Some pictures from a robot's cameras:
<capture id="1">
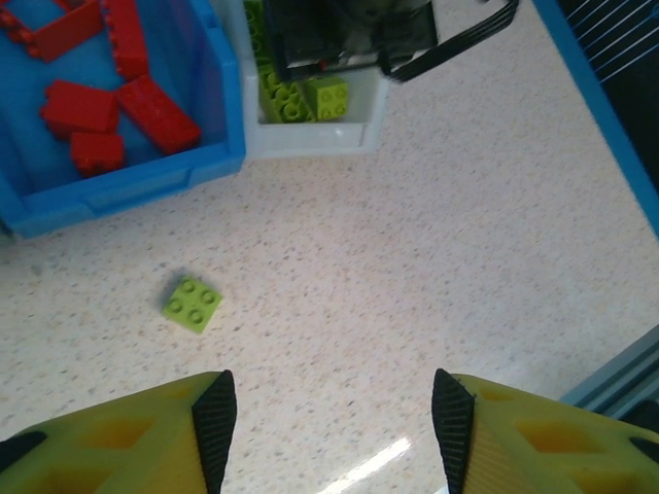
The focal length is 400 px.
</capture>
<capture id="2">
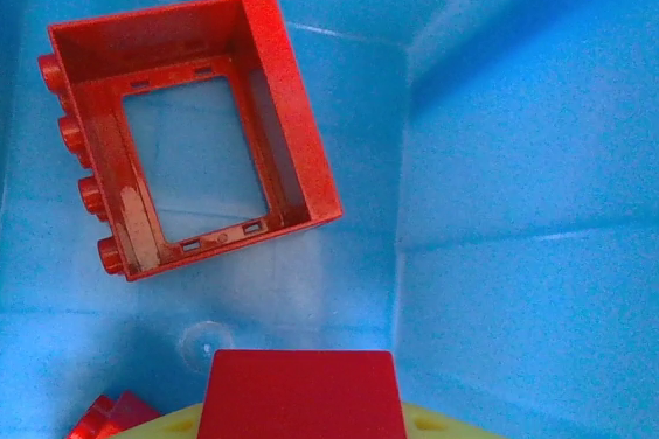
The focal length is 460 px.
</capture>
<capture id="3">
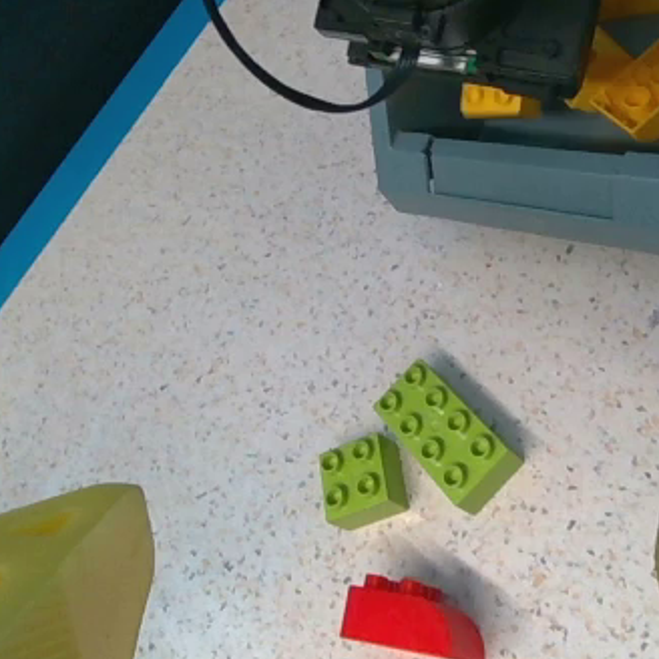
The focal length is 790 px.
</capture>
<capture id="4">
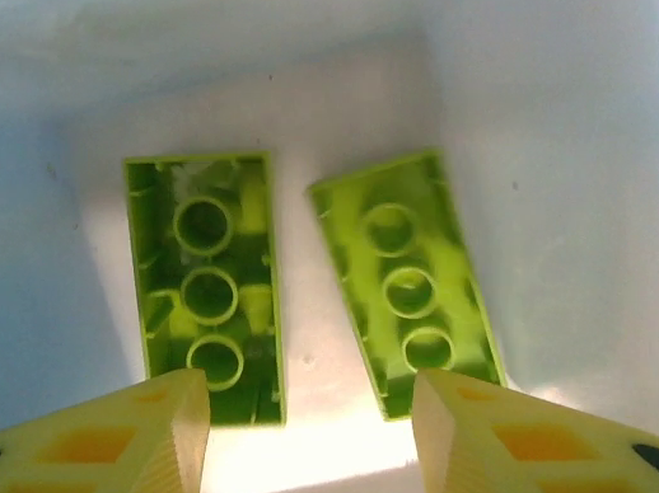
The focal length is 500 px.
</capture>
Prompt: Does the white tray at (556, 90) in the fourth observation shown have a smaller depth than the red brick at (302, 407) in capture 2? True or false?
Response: False

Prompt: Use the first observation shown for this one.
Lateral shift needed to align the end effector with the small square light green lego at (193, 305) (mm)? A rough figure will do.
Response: Left: 102 mm

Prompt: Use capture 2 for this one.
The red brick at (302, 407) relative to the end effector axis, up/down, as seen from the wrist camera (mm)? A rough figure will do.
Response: Up: 22 mm

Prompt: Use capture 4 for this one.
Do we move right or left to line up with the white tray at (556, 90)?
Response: Right

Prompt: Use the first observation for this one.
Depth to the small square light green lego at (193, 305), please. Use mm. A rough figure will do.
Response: 286 mm

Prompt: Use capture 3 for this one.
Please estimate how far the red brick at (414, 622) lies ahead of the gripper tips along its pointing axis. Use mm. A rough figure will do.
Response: 126 mm

